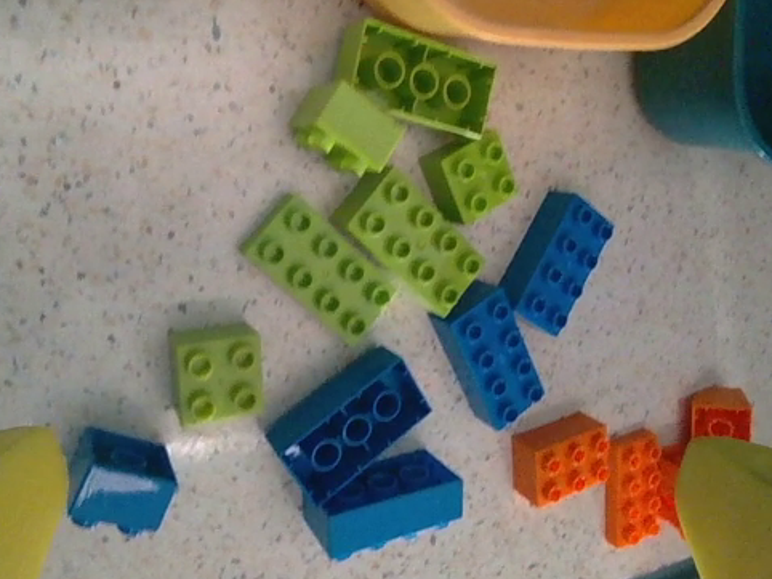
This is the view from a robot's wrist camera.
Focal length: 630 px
The true width of the lime brick at (383, 214) is 0.031 meters.
The true width of the blue lego at (479, 334) is 0.034 meters.
The true width of the small blue brick at (337, 430) is 0.037 meters.
